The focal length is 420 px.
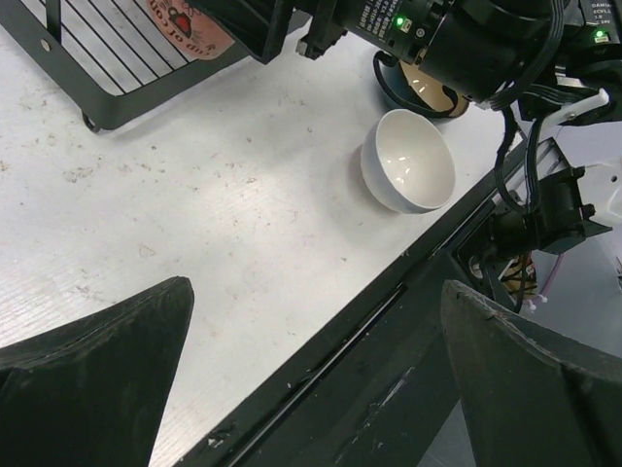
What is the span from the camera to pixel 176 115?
39.7 centimetres

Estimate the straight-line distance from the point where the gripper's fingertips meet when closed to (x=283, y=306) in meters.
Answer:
0.251

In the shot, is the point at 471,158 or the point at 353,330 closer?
the point at 353,330

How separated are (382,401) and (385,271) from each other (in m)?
0.137

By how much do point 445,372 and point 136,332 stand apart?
0.427 m

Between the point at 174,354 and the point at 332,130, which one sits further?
the point at 332,130

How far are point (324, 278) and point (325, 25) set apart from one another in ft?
0.801

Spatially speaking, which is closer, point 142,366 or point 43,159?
point 142,366

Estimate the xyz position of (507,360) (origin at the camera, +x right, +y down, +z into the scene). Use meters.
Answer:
(0.043, 0.028, 0.089)

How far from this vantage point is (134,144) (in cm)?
36.9

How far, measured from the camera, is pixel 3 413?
0.066 m

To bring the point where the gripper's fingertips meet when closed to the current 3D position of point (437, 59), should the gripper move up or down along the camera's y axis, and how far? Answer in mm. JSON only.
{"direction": "up", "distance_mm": 121}

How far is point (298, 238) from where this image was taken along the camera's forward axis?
425mm

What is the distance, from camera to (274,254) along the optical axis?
405 mm

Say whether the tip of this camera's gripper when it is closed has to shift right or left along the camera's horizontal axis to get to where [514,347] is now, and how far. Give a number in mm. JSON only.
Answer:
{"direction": "right", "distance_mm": 41}

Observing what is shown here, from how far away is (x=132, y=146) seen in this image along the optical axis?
36.8 centimetres

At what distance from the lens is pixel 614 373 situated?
65 mm

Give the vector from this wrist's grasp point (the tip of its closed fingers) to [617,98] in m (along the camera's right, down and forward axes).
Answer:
(0.182, -0.100, 0.093)

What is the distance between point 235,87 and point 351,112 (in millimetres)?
149

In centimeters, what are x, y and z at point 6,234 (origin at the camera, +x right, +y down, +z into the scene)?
(-21.4, 0.1, 30.3)

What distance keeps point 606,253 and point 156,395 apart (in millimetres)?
863

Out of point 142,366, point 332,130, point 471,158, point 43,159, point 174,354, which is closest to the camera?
point 142,366

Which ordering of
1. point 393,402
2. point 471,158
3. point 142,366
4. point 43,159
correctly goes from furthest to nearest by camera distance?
point 471,158
point 393,402
point 43,159
point 142,366

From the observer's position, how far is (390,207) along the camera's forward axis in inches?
18.20

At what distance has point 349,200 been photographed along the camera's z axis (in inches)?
18.59

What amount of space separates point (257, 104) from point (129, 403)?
0.387 metres

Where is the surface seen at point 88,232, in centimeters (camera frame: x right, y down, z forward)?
(-17.1, -0.1, 33.0)
